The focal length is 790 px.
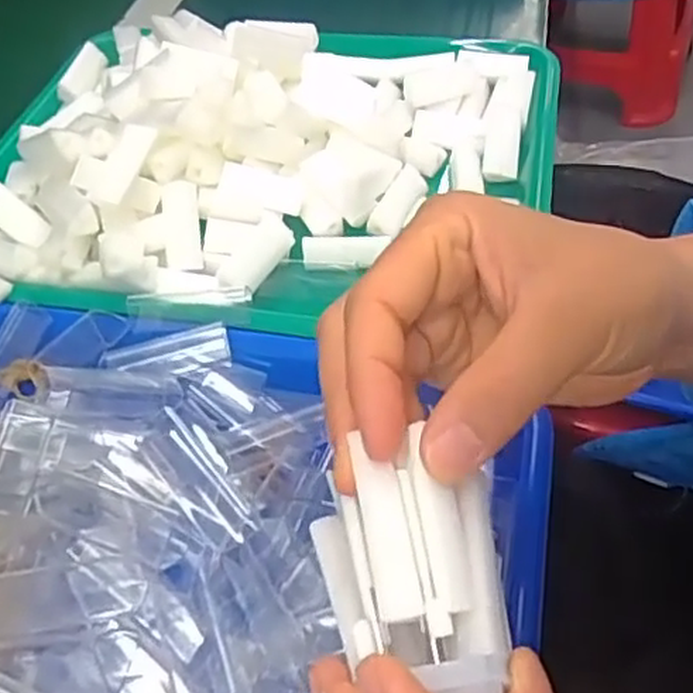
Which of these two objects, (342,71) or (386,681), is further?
(342,71)

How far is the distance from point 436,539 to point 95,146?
0.962ft

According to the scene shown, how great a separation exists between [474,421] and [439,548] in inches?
1.25

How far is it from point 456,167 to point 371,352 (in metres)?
0.26

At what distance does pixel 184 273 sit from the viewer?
397mm

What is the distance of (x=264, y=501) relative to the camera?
0.32 meters

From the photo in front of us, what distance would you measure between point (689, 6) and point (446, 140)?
1346mm

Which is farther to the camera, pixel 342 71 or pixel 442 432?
pixel 342 71

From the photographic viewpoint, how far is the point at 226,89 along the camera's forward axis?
413 millimetres

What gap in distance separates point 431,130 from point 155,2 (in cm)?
47.6

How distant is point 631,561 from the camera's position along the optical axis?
0.44 meters

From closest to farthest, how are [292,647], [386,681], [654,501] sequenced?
[386,681], [292,647], [654,501]

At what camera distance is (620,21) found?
1.65 meters

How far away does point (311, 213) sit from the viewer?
41.2 cm

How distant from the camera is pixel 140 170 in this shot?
40.7 centimetres

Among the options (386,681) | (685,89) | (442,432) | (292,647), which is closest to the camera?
(386,681)

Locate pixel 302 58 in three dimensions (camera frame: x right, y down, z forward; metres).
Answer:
(-0.027, -0.179, 0.465)

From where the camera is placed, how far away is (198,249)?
0.41 m

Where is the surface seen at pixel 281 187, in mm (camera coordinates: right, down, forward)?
(-35, -86, 410)

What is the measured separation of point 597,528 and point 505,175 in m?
0.20

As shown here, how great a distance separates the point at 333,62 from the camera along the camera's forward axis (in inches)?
18.78

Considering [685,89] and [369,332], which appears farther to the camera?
[685,89]

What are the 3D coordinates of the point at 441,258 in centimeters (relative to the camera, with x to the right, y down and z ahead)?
(2.7, -2.6, 22.7)
